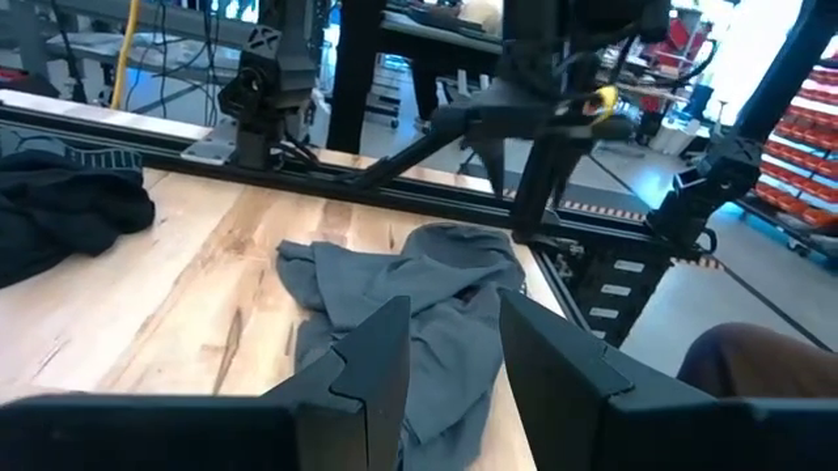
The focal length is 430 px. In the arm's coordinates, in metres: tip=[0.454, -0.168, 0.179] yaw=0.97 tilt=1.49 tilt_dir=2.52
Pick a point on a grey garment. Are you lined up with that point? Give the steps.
Grey garment: at (452, 267)
Going straight down, the gripper lands: below the image
Gap right in the image ≈ 0.044 m
Gap up in the image ≈ 0.257 m
Image right, in the arm's axes = (cos(yaw), sin(yaw)) = (cos(0.97), sin(0.97)) = (0.565, 0.825)
Image up, in the arm's axes = (-sin(yaw), cos(yaw)) = (-0.825, 0.565)
Move = gap right * image right + gap up * image up = 0.044 * (0.565, 0.825) + 0.257 * (-0.825, 0.565) = (-0.187, 0.182) m
Target = tip + move = (0.454, -0.168) + (-0.187, 0.182) = (0.267, 0.014) m
Length of the move = sqrt((-0.187)^2 + 0.182^2) = 0.261 m
Lined up (within 0.02 m)? 0.261 >= 0.02, so no
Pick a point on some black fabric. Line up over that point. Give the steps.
Black fabric: at (73, 204)
Going straight down, the gripper lands: below the image
Gap right in the image ≈ -0.279 m
Gap up in the image ≈ 0.236 m
Image right, in the arm's axes = (cos(yaw), sin(yaw)) = (cos(0.97), sin(0.97)) = (0.565, 0.825)
Image up, in the arm's axes = (-sin(yaw), cos(yaw)) = (-0.825, 0.565)
Move = gap right * image right + gap up * image up = -0.279 * (0.565, 0.825) + 0.236 * (-0.825, 0.565) = (-0.352, -0.097) m
Target = tip + move = (0.454, -0.168) + (-0.352, -0.097) = (0.102, -0.265) m
Length of the move = sqrt((-0.352)^2 + (-0.097)^2) = 0.365 m
Already lined up (within 0.02 m)? 0.365 >= 0.02, so no
